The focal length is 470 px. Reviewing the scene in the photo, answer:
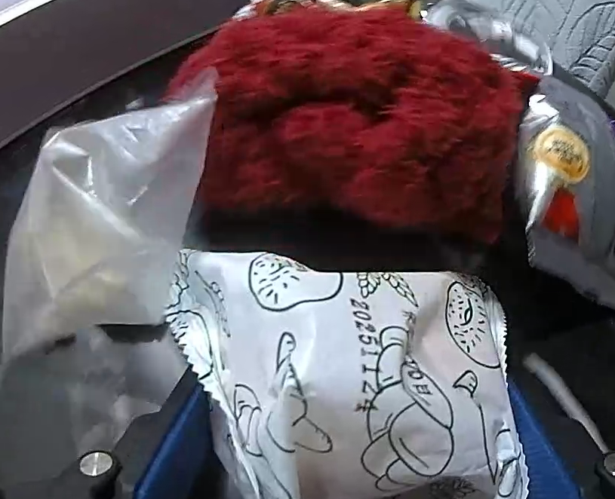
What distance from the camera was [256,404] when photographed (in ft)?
0.264

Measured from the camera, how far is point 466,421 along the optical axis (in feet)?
0.269

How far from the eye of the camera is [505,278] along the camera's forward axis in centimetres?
15.2

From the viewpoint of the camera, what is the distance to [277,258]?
3.73 inches

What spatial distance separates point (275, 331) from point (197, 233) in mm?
76

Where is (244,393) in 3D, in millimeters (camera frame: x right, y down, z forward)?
(-12, 27, 84)

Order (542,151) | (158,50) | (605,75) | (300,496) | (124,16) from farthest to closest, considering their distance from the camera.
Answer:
(605,75) > (158,50) > (124,16) > (542,151) > (300,496)

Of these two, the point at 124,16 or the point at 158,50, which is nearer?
the point at 124,16

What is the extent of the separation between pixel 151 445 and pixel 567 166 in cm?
13.7

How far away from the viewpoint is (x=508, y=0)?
1.264ft

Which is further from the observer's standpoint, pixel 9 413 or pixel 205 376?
pixel 9 413

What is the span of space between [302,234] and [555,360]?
0.093 metres

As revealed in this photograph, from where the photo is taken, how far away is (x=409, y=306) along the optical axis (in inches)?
3.58

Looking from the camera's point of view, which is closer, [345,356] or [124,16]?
[345,356]

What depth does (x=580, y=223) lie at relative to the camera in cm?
12.7

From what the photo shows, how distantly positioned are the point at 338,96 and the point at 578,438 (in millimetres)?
101

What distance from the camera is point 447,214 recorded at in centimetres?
12.3

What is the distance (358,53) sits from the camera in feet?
0.387

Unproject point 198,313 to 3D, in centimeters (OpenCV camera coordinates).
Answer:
(-2.5, 1.4, 10.4)

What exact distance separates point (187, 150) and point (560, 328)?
0.427ft

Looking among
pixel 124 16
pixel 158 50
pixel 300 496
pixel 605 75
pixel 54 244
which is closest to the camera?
pixel 300 496

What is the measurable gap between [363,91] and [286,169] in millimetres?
30

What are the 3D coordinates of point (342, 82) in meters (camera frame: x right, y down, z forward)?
(0.009, -0.044, 0.117)
